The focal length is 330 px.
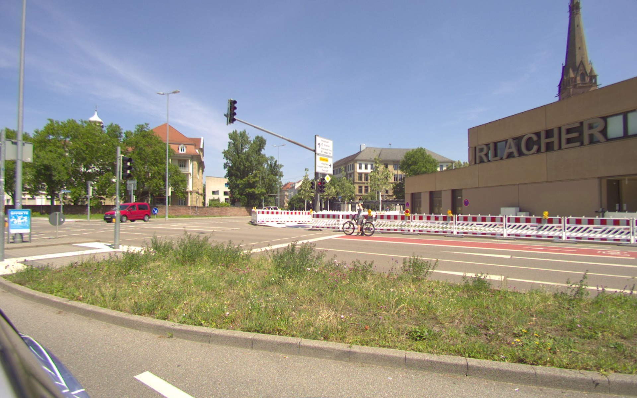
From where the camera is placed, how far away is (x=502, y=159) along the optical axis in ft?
76.2

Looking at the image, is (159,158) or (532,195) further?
(159,158)

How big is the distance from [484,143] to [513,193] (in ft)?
14.5

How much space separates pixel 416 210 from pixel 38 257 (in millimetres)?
30053

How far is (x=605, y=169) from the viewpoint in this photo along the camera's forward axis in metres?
17.3

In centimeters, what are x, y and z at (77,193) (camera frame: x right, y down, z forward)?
(-4552, -82, 6384)

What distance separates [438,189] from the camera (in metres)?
29.8

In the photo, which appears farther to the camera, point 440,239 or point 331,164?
point 331,164

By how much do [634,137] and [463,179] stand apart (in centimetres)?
1150

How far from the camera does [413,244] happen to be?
12.7m

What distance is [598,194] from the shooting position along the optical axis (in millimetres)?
17654

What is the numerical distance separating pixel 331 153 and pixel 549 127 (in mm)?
13483

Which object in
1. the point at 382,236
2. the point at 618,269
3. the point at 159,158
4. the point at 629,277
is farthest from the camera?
the point at 159,158

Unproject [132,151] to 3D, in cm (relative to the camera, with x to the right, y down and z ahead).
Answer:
(-4114, -1024, 7539)

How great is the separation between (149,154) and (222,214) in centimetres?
1975

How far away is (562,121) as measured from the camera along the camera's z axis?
19.4 m

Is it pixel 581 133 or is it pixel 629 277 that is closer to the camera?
pixel 629 277

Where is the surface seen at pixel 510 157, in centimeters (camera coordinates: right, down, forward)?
(1381, -276, 2320)

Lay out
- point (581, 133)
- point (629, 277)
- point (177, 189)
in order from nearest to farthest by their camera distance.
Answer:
point (629, 277) → point (581, 133) → point (177, 189)

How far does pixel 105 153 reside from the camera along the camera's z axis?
216 feet

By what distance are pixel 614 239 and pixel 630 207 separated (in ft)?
24.8

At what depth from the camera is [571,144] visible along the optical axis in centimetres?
1891

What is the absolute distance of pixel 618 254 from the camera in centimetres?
999
